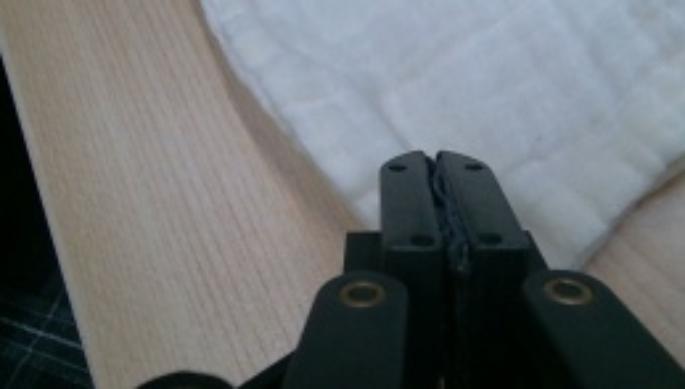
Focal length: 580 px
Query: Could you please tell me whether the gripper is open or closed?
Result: The gripper is closed, or very nearly so, with its two fingers together.
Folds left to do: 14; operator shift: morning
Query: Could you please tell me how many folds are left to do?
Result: There are 14 folds left to do.
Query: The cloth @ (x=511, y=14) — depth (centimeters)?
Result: 13.0 centimeters
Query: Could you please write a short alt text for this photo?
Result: A black gripper reaches toward a white cloth on a light wooden surface.
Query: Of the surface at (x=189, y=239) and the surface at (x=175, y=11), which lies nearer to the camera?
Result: the surface at (x=189, y=239)
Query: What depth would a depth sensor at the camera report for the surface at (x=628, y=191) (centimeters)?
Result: 11.1 centimeters
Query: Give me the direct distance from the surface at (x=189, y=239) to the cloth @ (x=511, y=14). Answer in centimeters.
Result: 9.0 centimeters
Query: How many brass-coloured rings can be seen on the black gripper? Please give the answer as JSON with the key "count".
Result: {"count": 2}
